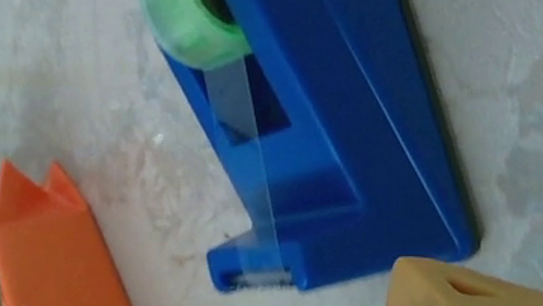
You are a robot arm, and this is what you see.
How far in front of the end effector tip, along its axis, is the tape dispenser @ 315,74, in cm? Approximately 7.9 centimetres
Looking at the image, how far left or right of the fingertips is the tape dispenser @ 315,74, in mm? Right 33 millimetres
